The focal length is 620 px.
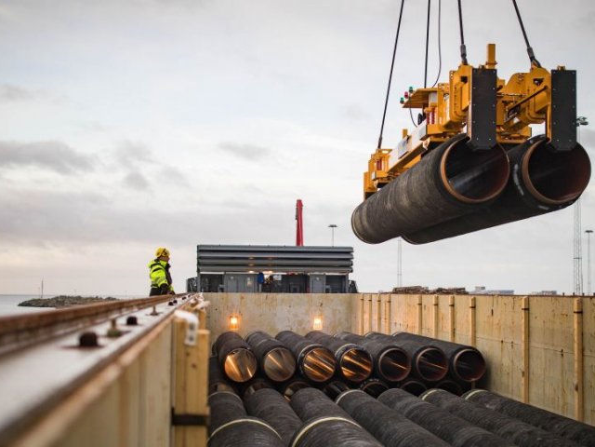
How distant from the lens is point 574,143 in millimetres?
10180

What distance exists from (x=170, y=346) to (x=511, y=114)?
8.82 meters

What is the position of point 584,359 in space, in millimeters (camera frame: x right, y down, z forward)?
(4731, 2249, 10351)

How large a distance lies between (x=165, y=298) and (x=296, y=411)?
3453mm

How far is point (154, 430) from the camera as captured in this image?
3.37 meters

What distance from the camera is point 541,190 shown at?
11.5 m

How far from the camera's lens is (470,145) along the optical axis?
10.5 m

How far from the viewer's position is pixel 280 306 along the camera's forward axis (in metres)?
23.4

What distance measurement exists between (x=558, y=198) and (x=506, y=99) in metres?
2.01

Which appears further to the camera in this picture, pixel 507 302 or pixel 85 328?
pixel 507 302

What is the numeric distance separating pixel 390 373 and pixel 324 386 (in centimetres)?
173

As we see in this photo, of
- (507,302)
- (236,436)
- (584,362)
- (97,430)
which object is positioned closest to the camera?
(97,430)

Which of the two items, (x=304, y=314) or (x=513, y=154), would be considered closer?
(x=513, y=154)

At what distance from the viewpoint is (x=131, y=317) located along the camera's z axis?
387 cm

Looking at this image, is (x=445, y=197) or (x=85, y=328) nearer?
(x=85, y=328)

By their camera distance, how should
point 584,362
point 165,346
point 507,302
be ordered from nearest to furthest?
point 165,346 < point 584,362 < point 507,302

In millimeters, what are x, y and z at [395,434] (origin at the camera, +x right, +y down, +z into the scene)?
(1380, 2966, 8754)

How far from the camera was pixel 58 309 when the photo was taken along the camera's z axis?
11.1ft

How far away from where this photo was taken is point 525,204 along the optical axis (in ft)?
36.1

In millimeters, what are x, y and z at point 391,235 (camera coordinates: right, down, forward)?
(2209, 274, 14569)

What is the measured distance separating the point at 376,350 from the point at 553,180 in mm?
6146

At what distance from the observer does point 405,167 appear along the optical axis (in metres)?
15.1

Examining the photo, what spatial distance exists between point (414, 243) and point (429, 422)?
23.5 feet
